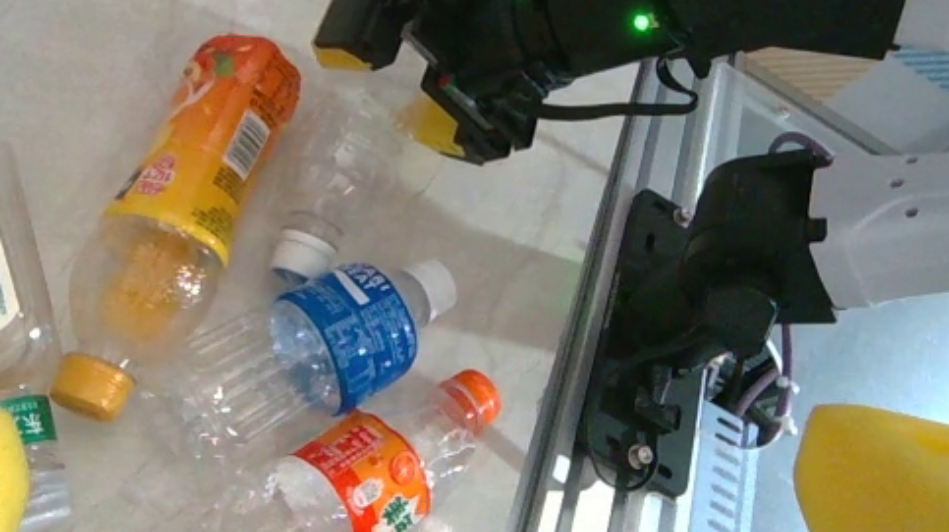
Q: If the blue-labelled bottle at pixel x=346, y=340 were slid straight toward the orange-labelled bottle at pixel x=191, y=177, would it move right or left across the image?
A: left
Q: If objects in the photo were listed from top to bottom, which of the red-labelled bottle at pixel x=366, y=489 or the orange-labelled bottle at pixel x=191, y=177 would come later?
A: the red-labelled bottle
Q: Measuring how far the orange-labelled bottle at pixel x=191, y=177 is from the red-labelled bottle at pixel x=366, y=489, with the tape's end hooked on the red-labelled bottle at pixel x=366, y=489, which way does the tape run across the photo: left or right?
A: left
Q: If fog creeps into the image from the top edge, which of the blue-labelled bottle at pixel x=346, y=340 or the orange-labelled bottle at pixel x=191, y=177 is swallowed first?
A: the orange-labelled bottle
